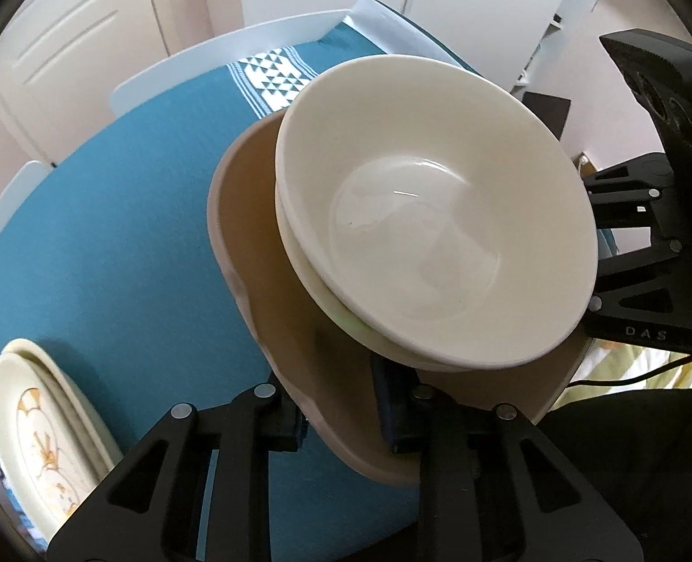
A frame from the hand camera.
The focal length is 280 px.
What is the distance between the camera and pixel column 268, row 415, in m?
~0.077 meters
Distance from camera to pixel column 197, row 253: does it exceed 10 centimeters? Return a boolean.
True
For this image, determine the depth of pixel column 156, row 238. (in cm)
~15.1 centimeters
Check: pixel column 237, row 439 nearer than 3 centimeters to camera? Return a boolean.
False
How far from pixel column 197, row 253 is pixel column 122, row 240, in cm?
~6.7 centimeters
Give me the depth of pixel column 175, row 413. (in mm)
~69 millimeters
